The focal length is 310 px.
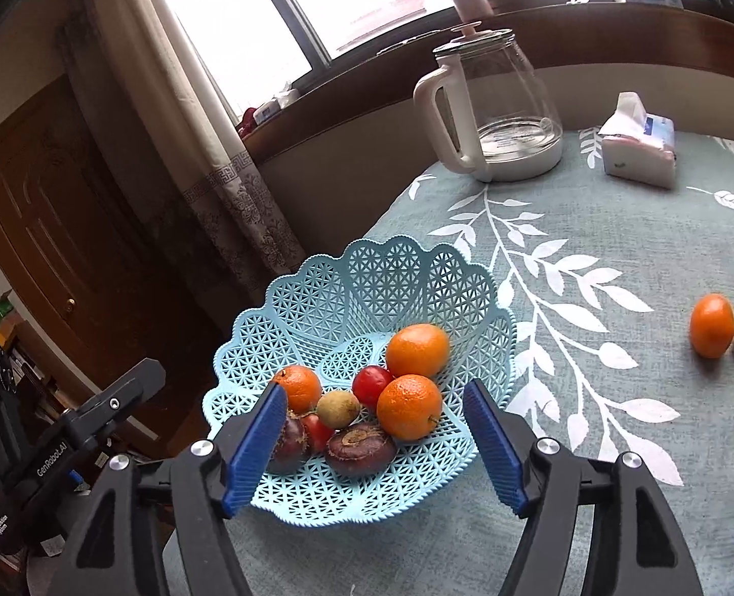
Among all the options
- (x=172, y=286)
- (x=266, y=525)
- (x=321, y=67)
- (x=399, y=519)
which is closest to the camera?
(x=399, y=519)

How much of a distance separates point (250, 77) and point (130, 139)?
2.006ft

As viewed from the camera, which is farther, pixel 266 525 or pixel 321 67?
pixel 321 67

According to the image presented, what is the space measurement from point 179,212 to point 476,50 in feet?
4.08

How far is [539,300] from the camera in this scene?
0.21m

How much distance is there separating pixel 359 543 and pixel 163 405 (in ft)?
5.85

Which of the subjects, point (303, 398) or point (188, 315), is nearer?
point (303, 398)

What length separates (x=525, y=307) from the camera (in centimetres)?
21.1

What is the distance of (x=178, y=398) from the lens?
149.0 cm

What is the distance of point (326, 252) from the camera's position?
104.9 cm

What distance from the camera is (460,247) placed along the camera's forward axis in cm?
28.8

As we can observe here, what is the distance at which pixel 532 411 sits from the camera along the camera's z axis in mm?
159

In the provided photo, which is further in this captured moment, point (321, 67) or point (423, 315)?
point (321, 67)

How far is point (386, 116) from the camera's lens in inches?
23.39

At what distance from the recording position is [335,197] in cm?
84.6

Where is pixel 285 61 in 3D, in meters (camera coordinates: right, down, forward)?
(-0.248, -0.705, 0.709)

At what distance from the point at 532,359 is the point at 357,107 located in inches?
25.54

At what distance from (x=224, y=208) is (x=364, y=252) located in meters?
0.89

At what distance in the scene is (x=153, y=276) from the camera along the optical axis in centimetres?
132.7

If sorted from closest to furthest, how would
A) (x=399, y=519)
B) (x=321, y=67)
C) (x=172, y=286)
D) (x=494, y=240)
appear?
1. (x=399, y=519)
2. (x=494, y=240)
3. (x=321, y=67)
4. (x=172, y=286)

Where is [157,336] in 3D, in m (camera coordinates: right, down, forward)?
(-1.120, 0.198, 1.389)

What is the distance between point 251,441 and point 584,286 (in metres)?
0.23

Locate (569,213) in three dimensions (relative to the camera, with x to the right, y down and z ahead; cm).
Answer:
(19.7, -8.4, 25.1)
